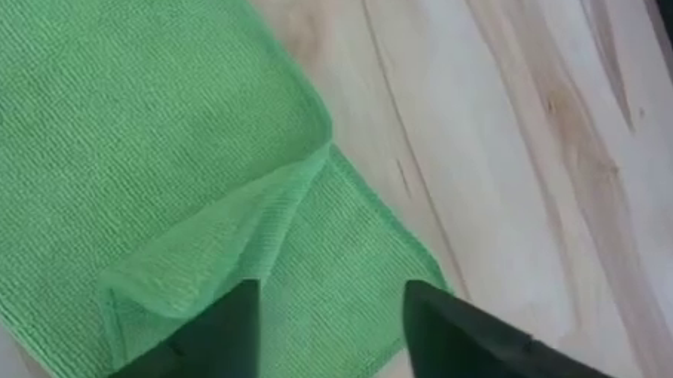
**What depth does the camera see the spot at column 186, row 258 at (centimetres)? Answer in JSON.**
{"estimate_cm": 17.2}

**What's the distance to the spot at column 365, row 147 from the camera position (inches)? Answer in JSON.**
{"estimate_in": 8.7}

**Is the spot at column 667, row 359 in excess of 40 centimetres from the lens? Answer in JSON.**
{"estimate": false}

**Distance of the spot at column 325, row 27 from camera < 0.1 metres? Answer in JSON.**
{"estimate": false}

